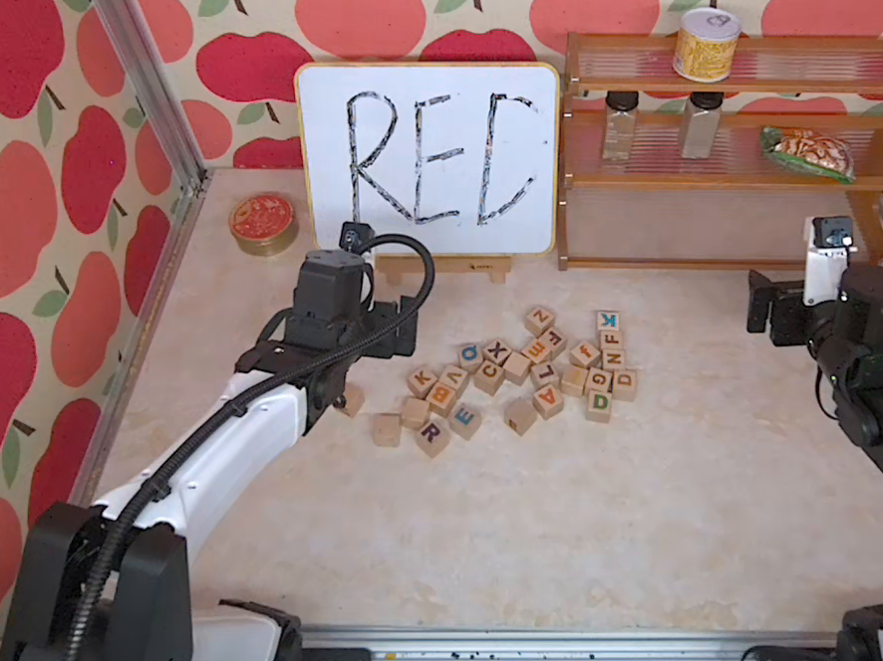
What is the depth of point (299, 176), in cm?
99.8
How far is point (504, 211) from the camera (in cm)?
102.5
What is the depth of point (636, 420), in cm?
94.6
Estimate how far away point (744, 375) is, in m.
0.989
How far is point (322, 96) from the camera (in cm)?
95.8
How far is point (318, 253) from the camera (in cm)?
71.0
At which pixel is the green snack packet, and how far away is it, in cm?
(827, 155), 96.2 cm
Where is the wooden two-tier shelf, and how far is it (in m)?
(798, 158), 0.972 m
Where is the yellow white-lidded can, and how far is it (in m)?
(701, 58), 0.903 m
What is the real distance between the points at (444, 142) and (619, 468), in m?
0.477
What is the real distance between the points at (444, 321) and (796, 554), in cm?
53.1
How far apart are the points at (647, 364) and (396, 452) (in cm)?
35.3
